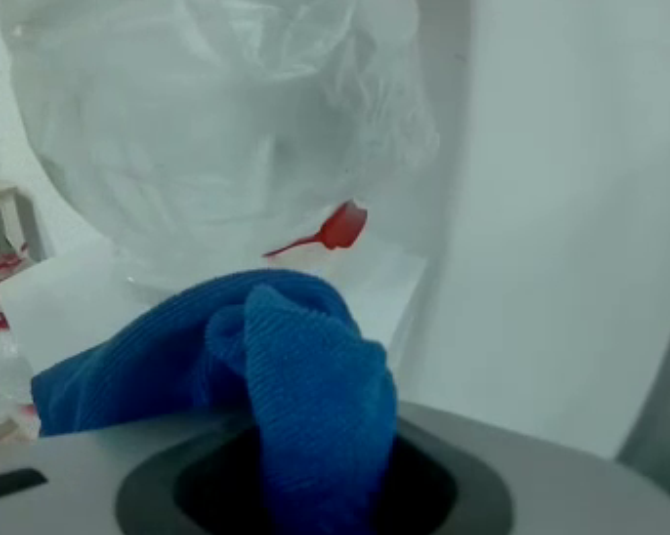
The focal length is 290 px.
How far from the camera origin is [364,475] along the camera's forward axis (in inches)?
2.65

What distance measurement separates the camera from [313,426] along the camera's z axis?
68mm

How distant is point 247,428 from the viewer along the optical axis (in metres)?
0.07

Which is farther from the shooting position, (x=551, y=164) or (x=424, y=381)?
(x=424, y=381)

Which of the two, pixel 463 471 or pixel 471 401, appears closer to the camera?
pixel 463 471

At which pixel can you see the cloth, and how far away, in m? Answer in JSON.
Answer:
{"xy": [276, 385], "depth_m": 0.071}

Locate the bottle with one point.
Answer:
(217, 10)

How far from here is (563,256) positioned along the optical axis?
21.6 cm

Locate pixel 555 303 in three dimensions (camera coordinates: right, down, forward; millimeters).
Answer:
(196, 34, 231)

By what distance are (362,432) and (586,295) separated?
258 mm

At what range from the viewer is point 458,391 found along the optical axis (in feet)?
1.00

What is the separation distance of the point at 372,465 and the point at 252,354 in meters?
0.04

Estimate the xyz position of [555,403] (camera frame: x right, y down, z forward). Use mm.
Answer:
(234, 145, 261)

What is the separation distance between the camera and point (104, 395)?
7.6cm

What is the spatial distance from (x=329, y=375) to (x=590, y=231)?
0.824ft

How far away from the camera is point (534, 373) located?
0.859 feet

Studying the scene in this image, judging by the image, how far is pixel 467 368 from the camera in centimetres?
29.0

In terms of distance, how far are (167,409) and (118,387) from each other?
0.061 feet
